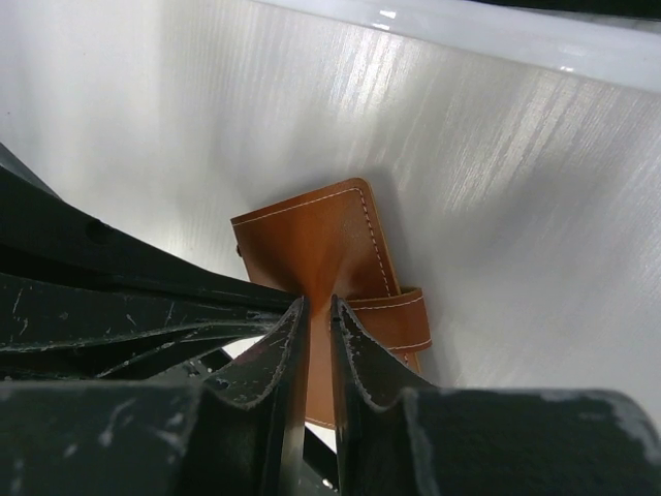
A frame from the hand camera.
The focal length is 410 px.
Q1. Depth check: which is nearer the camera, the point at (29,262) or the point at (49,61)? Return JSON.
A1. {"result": "point at (29,262)"}

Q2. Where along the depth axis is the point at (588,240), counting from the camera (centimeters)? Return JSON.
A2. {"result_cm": 11.4}

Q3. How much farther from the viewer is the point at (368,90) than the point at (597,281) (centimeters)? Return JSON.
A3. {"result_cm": 2.6}

